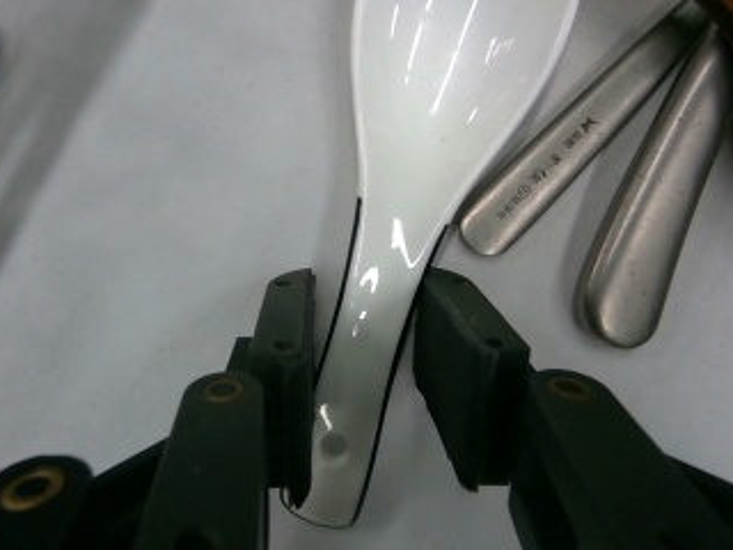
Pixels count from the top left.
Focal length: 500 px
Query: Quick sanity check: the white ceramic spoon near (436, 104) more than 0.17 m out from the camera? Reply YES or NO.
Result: NO.
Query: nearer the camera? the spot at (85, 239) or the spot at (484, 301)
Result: spot at (484, 301)
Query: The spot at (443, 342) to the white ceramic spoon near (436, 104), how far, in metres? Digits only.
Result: 0.045
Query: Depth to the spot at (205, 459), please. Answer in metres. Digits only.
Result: 0.054
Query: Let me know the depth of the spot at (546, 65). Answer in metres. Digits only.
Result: 0.101
